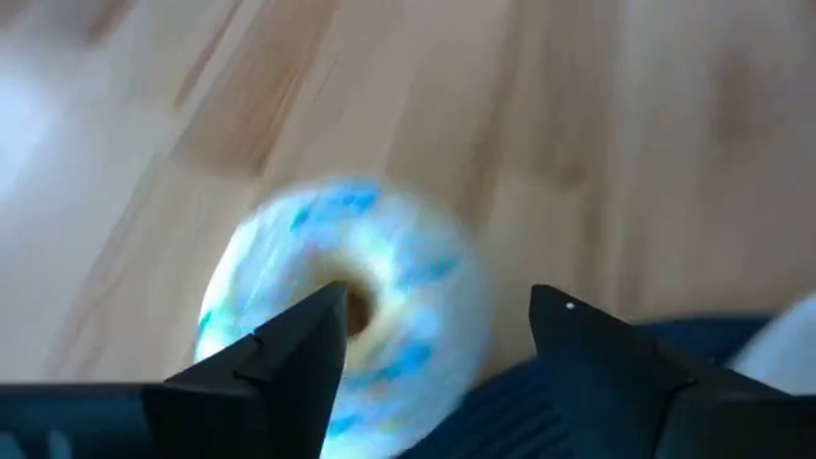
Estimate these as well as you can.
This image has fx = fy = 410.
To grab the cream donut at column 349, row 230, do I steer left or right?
left

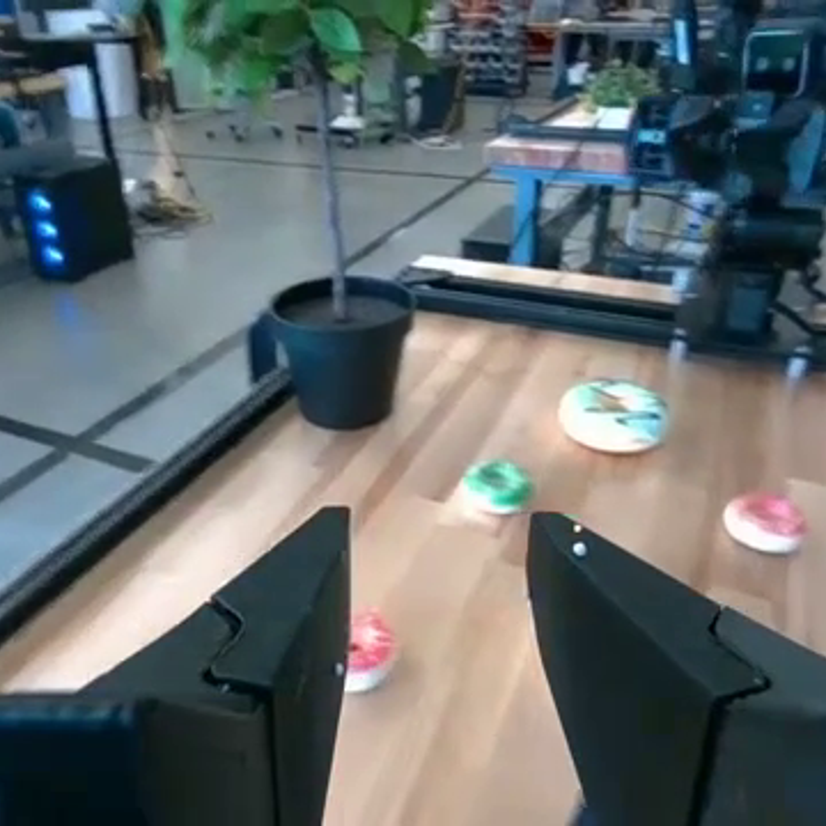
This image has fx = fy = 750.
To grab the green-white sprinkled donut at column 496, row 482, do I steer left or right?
right

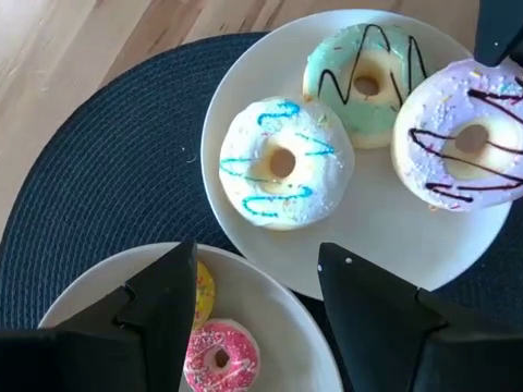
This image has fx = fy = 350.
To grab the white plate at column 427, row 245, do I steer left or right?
right

